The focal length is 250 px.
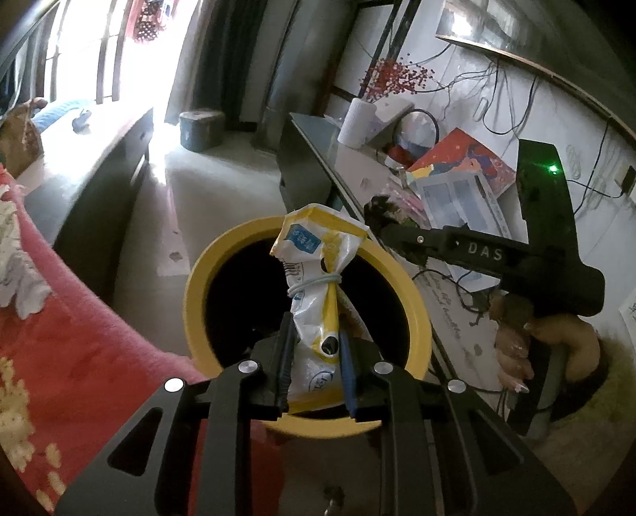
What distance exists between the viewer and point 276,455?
0.356 feet

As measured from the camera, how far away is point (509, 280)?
0.11 meters

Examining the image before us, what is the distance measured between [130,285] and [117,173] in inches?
15.62

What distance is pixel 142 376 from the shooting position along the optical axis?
9.5 centimetres

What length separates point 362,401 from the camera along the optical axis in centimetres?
6.4

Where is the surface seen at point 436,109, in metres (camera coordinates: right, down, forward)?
(0.437, -0.550, 0.686)

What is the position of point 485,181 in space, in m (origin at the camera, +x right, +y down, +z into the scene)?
(0.465, -0.217, 0.529)

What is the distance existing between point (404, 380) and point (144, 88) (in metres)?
2.65

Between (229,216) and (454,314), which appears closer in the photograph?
(454,314)

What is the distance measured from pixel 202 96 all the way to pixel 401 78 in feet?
4.60

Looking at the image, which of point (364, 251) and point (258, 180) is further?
point (258, 180)

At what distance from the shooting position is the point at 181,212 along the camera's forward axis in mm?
974

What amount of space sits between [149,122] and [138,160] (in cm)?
25.5

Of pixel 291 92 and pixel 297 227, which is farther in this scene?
pixel 291 92

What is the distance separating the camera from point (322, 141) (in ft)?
2.66

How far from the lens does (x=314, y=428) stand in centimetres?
15.2

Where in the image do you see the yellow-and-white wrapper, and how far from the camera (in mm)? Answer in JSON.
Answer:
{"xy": [316, 274], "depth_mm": 116}

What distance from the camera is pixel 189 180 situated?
3.766 ft
